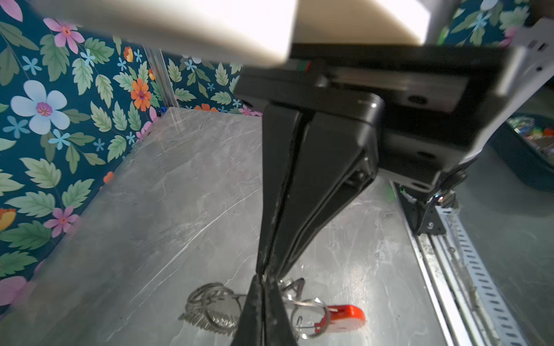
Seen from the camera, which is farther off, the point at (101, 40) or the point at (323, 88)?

The point at (101, 40).

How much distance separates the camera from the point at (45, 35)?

35.4 cm.

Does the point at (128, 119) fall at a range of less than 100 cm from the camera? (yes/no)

Yes.

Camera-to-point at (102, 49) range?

46.4 cm.

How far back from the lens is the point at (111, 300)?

33.3 cm.

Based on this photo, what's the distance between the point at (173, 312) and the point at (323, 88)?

39.5 cm.

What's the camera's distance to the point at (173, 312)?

32.7 cm.

